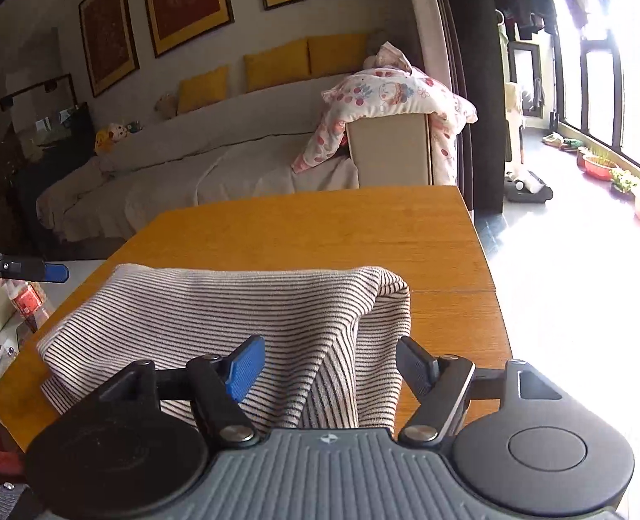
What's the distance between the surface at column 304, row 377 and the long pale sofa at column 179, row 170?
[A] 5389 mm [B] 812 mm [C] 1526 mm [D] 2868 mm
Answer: C
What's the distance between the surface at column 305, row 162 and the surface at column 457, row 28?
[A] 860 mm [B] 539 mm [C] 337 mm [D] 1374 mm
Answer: A
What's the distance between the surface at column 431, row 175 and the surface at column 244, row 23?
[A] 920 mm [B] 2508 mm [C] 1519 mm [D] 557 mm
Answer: C
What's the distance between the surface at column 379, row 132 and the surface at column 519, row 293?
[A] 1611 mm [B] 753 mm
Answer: B
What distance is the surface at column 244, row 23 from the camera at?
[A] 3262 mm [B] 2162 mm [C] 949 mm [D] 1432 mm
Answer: D
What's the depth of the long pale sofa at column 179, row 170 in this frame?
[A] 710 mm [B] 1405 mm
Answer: B
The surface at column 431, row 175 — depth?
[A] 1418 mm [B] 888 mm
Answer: B
